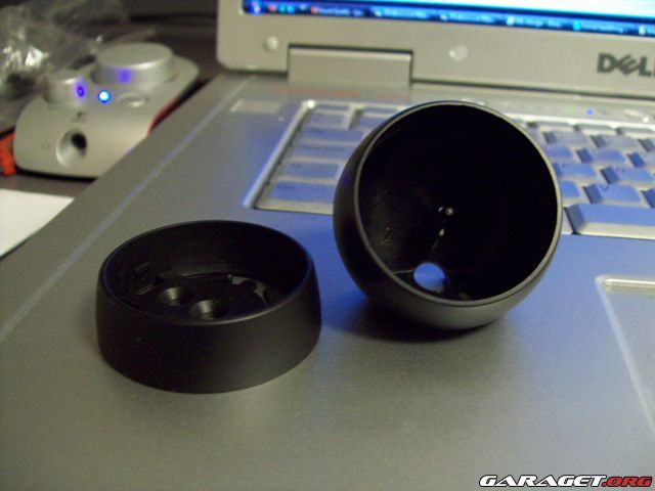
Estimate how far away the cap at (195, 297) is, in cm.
15.5
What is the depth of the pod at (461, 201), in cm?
16.0
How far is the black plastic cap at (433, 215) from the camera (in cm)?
16.0
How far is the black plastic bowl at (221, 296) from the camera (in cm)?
15.5
